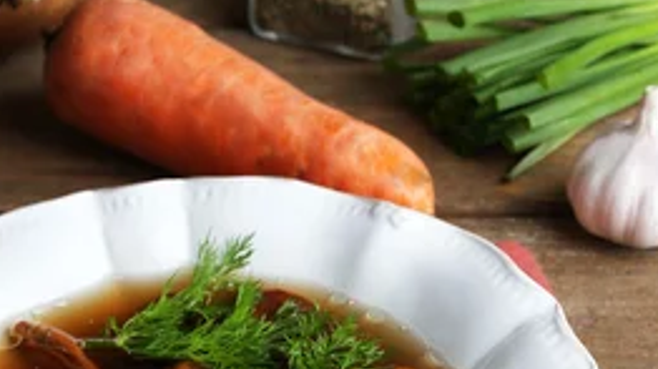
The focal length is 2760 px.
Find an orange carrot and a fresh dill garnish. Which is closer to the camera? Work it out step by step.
Orange carrot: pixel (212, 109), depth ≈ 96.7 cm
Fresh dill garnish: pixel (262, 345), depth ≈ 82.3 cm
Compare the depths: 82.3 < 96.7
Closer: fresh dill garnish
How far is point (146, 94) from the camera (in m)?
0.972
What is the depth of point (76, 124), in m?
0.992
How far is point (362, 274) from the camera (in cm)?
85.3
